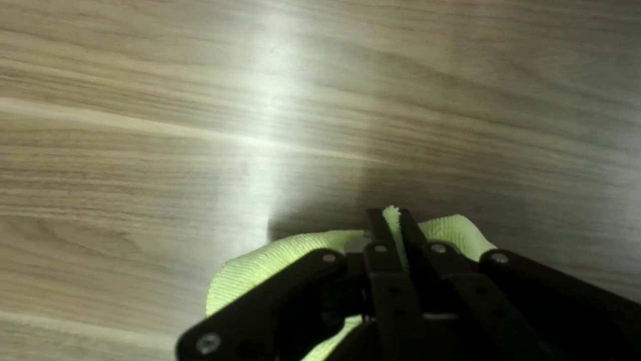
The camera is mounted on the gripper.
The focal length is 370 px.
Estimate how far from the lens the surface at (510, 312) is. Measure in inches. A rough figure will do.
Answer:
About 4 inches
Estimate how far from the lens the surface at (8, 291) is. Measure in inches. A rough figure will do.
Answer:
About 11 inches
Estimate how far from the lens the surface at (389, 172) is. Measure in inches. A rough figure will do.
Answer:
About 10 inches
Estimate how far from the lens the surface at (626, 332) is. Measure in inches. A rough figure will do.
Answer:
About 4 inches
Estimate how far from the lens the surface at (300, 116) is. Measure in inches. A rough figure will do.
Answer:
About 10 inches
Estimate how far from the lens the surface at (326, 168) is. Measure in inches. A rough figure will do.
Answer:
About 10 inches
